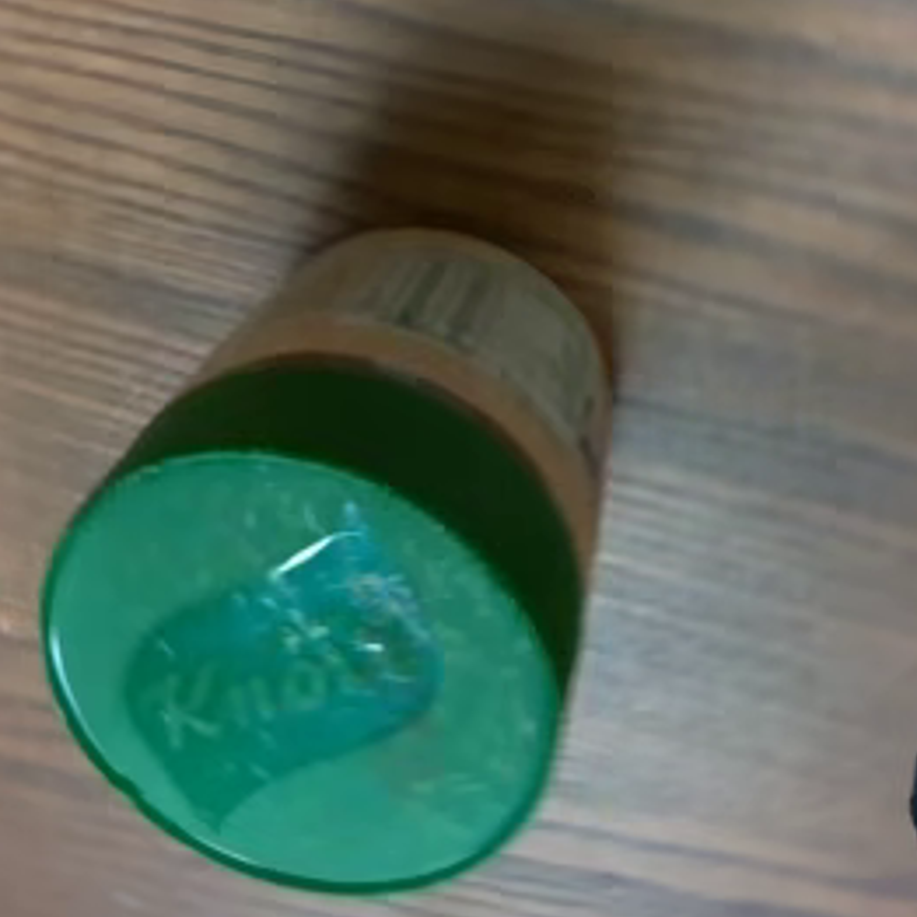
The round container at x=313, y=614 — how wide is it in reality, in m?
0.058 metres
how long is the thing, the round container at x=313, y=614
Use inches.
3.7 inches
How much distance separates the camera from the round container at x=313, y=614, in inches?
5.1 inches
